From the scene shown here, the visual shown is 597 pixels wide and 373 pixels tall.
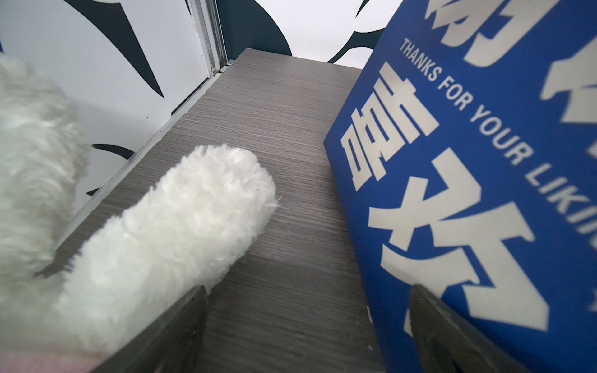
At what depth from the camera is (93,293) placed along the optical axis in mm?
81

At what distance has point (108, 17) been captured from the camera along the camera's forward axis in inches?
9.07

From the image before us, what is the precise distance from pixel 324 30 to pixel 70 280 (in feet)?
1.352

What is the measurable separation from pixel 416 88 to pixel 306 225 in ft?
0.402

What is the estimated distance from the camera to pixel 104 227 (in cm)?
9.2

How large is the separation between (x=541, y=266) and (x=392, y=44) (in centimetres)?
14.0

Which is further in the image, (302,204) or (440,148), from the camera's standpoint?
(302,204)

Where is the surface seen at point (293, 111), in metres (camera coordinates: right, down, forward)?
(-0.015, -0.087, 0.286)

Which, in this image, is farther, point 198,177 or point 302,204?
point 302,204

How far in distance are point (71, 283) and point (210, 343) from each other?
8.0 cm

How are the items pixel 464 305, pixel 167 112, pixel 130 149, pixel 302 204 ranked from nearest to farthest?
pixel 464 305 < pixel 302 204 < pixel 130 149 < pixel 167 112

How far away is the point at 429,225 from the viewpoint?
9.6 cm

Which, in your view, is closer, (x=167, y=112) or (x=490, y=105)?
(x=490, y=105)

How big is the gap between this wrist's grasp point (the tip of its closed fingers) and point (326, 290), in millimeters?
64

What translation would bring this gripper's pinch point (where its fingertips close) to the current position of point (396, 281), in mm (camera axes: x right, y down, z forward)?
(47, -1, 12)

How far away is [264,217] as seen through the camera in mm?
120

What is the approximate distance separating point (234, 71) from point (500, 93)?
353 millimetres

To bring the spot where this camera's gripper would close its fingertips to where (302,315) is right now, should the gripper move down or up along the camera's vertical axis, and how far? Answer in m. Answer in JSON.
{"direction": "down", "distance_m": 0.036}

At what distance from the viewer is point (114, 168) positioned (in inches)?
10.44

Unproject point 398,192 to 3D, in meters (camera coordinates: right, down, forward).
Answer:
(0.053, 0.007, 0.117)

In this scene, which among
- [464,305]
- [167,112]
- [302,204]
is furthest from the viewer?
[167,112]

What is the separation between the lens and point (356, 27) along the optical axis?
0.349m

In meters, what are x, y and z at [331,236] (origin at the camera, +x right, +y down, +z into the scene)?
(0.023, 0.045, 0.178)

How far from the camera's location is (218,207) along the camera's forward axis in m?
0.101

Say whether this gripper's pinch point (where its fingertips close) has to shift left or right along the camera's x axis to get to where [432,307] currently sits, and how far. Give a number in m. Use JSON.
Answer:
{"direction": "right", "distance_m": 0.049}

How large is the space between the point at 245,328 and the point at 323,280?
59 millimetres

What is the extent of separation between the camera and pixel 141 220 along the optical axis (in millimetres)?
92
